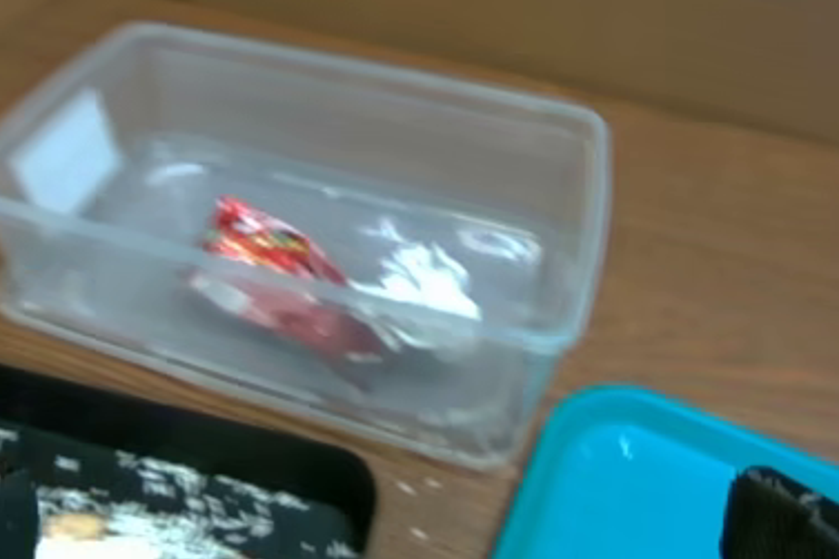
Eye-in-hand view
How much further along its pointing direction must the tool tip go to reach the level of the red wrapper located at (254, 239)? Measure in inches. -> 12 inches.
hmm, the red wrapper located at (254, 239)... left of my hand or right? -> Left.
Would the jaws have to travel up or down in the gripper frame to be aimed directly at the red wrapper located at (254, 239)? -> Down.
